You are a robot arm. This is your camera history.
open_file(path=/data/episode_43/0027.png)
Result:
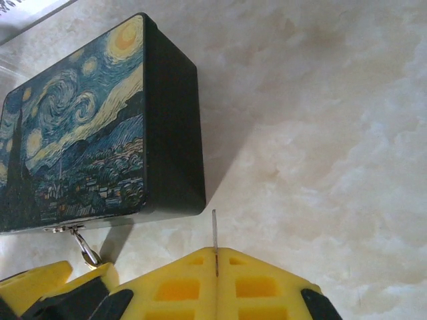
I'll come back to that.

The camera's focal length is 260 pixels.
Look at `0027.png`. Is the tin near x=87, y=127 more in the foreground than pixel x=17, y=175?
Yep.

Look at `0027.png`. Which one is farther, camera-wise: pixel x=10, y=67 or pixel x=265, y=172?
Pixel x=10, y=67.

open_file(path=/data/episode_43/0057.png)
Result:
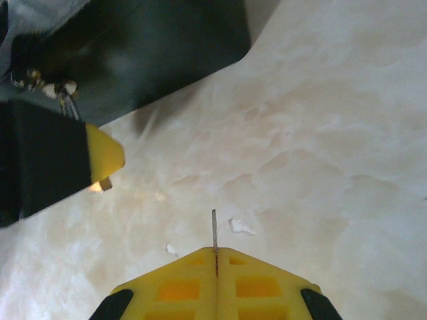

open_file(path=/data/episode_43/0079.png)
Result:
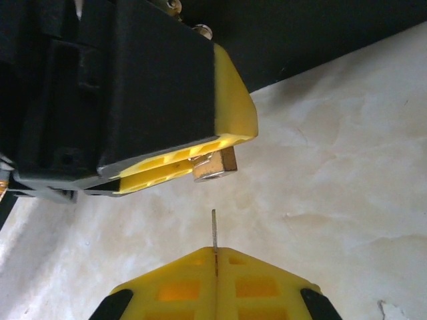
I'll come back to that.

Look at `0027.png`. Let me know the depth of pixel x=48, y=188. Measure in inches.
9.6 inches.

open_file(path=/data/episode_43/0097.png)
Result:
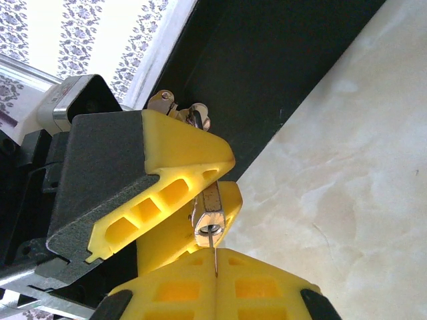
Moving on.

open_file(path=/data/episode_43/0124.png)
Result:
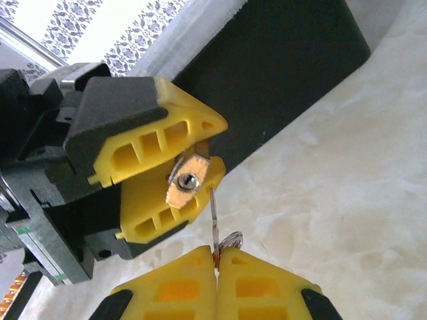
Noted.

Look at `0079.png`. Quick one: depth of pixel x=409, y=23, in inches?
4.9 inches.

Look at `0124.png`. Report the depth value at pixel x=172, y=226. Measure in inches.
5.3 inches.

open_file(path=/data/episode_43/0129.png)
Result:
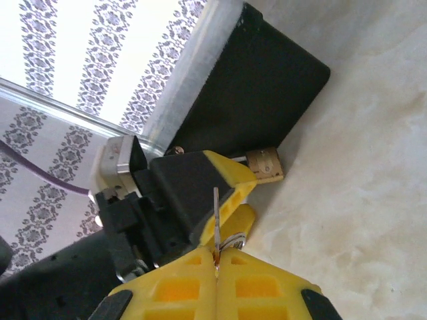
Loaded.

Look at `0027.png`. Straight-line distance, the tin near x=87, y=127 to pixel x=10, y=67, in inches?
19.7 inches.

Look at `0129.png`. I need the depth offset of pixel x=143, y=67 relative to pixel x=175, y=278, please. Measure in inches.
21.8 inches.

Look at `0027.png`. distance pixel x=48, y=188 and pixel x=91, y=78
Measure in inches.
4.4 inches.

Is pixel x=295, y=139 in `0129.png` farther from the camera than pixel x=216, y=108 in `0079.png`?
Yep.

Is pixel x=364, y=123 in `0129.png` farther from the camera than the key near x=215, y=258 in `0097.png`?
Yep.

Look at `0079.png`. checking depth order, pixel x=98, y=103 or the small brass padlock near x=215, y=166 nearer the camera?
Pixel x=98, y=103.

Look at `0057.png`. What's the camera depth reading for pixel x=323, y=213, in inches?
5.0 inches.

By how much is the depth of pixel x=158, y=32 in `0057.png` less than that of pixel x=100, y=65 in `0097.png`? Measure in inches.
20.3 inches.

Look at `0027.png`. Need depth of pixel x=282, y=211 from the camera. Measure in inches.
8.7 inches.

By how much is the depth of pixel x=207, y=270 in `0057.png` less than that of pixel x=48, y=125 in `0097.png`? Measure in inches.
2.8 inches.

